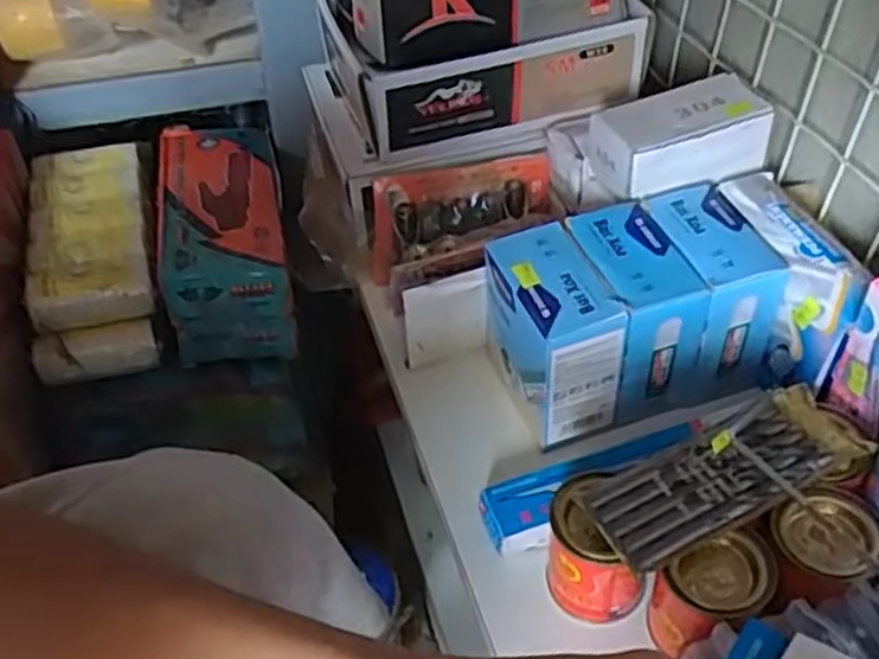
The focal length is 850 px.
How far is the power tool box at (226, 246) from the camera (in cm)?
75.5
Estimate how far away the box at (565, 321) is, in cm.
55.0
